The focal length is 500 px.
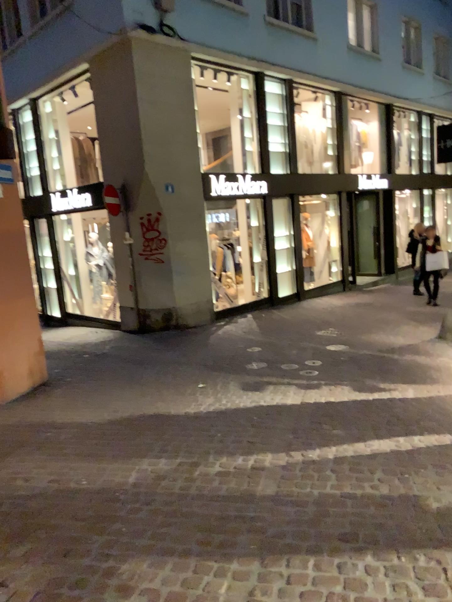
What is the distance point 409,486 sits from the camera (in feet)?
9.37

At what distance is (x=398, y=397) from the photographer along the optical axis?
4469mm

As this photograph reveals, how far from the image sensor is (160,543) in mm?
2500

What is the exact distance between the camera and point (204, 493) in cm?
297

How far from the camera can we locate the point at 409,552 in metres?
2.27

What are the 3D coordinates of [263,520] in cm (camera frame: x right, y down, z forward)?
(21, 120, 265)

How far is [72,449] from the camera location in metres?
3.77

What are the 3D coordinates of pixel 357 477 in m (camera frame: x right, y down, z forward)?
(0.81, 1.11, 3.02)

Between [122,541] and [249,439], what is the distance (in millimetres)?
1426

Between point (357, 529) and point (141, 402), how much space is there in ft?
9.00

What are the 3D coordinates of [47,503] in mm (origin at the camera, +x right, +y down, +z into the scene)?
(-1063, 1249, 2975)

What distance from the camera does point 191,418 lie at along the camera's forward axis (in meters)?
4.31

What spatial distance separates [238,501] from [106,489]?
0.86 metres

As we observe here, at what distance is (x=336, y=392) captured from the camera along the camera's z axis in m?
4.73

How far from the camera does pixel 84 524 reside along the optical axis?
2.71m
